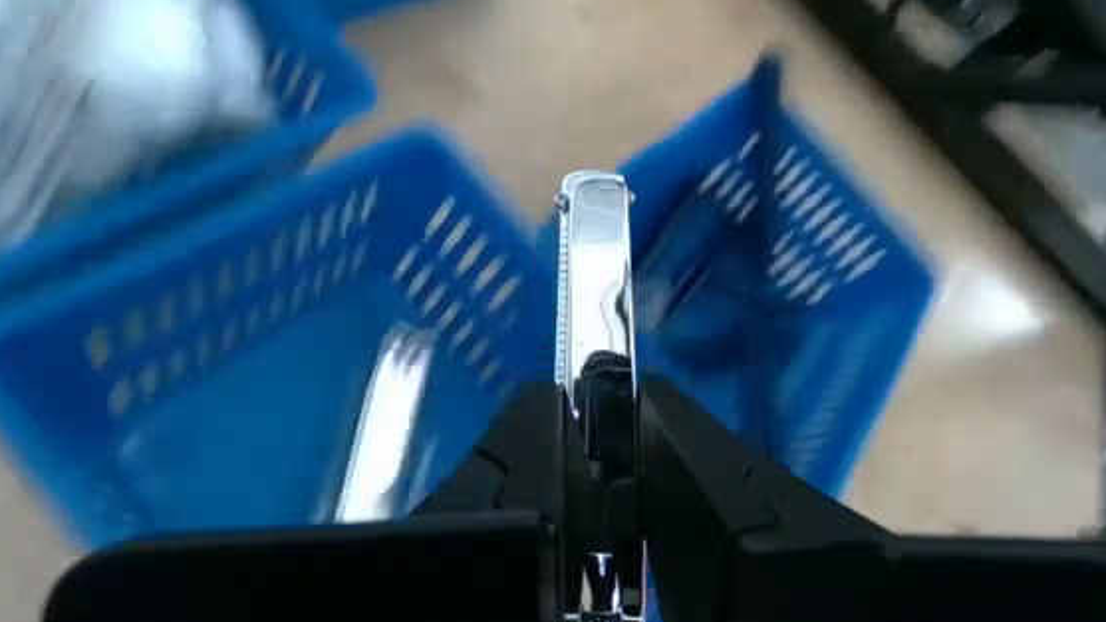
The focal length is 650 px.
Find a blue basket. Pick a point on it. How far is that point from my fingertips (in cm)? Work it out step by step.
Where the fingertips would meet: at (601, 398), depth ≈ 11.0 cm
Blue basket: at (167, 378), depth ≈ 15.3 cm
Ahead = object depth − fingertip depth = 15.3 − 11.0 = 4.3 cm
Right of the fingertips ≈ -10.0 cm
Down from the fingertips ≈ 0.3 cm
Distance = √(ahead² + right² + down²) = √(4.3² + (-10.0)² + 0.3²) = 10.9 cm
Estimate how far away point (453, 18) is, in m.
0.28
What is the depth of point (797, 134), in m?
0.26
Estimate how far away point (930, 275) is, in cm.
25.1
